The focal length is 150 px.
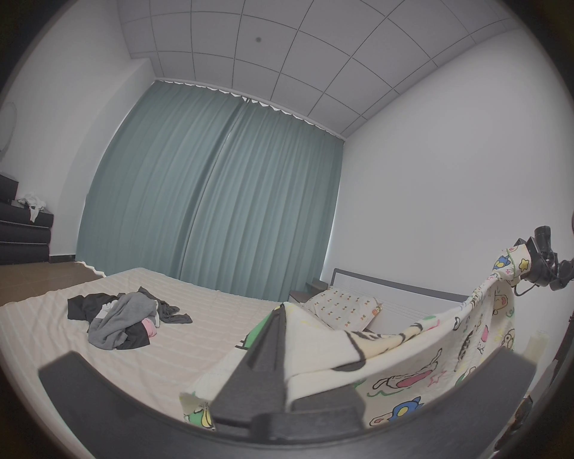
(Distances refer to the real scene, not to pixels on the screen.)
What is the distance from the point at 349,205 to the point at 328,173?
2.049 feet

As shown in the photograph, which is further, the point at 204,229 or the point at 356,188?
the point at 356,188

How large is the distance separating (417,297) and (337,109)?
2.329 metres

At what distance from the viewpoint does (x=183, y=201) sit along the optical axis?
149.7cm

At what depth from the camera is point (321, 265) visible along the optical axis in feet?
6.556

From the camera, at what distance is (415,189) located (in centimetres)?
98.0

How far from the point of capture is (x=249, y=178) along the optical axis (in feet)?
5.769

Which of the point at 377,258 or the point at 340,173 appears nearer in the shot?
the point at 377,258

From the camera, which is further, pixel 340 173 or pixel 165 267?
pixel 340 173

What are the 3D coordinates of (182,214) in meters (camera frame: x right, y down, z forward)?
(-1.120, -0.165, 1.485)

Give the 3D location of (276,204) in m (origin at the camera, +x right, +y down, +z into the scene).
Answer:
(-0.107, -0.294, 1.845)

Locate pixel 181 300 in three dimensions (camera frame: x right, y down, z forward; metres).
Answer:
(-0.700, 0.478, 0.862)

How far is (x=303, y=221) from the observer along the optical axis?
1.946 m

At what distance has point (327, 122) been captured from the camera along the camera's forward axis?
2050 mm

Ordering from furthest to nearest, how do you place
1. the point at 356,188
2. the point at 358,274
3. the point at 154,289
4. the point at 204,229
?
the point at 356,188
the point at 204,229
the point at 358,274
the point at 154,289

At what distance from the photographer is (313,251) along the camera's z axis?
1.972 metres

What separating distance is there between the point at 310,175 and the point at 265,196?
2.299 ft

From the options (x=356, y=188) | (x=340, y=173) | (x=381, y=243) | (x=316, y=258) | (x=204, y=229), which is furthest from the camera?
(x=340, y=173)

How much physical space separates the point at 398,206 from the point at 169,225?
2.234 meters

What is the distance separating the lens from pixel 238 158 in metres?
1.734

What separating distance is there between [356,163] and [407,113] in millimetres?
882

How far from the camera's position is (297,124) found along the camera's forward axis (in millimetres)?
2043

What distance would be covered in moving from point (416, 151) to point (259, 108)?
2.052m
